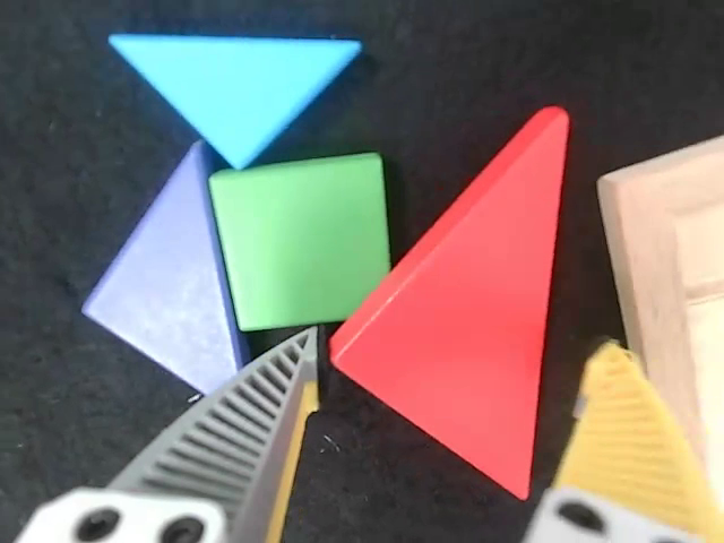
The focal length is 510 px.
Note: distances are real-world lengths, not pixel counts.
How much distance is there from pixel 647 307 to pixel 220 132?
0.095m

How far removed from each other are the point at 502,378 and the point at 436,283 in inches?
1.16

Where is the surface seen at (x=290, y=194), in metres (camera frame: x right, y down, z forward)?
(-0.012, -0.014, 0.100)

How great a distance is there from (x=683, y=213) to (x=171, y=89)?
104 mm

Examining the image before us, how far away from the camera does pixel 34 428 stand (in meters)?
0.132

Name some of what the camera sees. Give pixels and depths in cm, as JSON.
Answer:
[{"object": "purple triangle", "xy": [171, 284], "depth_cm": 10.7}, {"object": "green square", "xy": [303, 238], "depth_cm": 10.3}, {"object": "red triangle", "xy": [470, 318], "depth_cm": 10.9}, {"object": "blue triangle", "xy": [243, 85], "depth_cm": 9.5}]

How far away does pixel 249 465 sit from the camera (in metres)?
0.086

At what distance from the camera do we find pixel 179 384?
126mm

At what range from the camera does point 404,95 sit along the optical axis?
102mm

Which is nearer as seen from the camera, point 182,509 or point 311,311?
point 182,509

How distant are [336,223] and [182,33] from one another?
0.154ft

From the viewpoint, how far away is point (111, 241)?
114 millimetres

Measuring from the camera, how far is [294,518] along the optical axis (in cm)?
13.9

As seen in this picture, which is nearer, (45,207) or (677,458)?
(677,458)

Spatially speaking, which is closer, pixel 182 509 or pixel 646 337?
pixel 182 509

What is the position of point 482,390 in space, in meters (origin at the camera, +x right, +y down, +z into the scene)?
(0.030, 0.028, 0.116)

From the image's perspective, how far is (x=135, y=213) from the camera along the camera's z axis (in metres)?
0.112

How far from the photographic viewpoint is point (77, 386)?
0.417 ft
